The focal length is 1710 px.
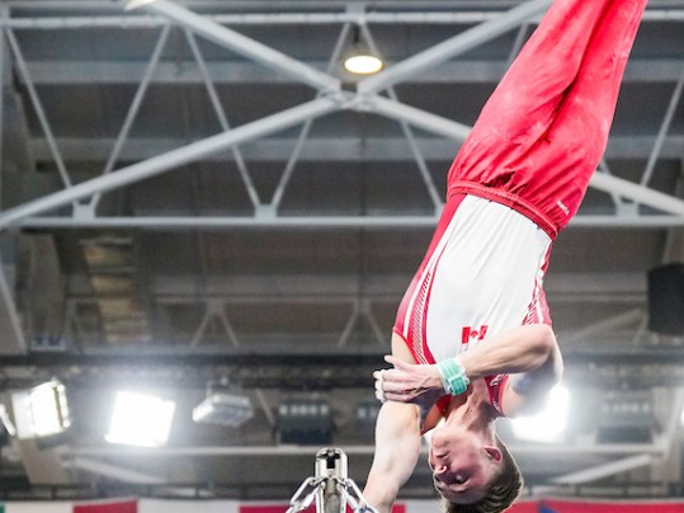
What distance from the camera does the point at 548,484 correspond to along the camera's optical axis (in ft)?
53.8

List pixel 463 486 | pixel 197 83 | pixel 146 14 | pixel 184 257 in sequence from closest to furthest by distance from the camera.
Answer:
1. pixel 463 486
2. pixel 146 14
3. pixel 197 83
4. pixel 184 257

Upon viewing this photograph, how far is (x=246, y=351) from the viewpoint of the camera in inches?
518

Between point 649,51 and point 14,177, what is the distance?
4.97 m

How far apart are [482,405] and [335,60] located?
24.7ft

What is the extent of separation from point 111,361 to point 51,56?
93.3 inches

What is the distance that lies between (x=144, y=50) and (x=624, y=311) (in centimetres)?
566

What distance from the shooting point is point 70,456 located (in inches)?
639

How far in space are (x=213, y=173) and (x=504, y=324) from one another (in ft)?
34.3

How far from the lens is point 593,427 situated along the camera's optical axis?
13.7m

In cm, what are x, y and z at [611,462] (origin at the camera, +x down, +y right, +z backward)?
(216, 281, -1778)

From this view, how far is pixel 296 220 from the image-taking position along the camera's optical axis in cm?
1214

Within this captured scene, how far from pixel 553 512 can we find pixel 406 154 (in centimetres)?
314

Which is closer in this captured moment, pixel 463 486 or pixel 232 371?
pixel 463 486

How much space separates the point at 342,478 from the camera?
3.78 m

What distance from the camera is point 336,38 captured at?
12660 mm

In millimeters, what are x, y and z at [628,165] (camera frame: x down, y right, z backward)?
(-765, 2411, -14310)

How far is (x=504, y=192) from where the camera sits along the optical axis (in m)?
4.43

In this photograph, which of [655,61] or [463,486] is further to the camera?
[655,61]

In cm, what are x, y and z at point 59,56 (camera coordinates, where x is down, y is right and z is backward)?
(-151, -214, -1318)

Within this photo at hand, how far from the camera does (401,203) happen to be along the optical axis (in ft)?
48.3

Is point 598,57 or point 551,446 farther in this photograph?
point 551,446

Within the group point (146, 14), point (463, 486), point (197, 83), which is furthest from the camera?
point (197, 83)
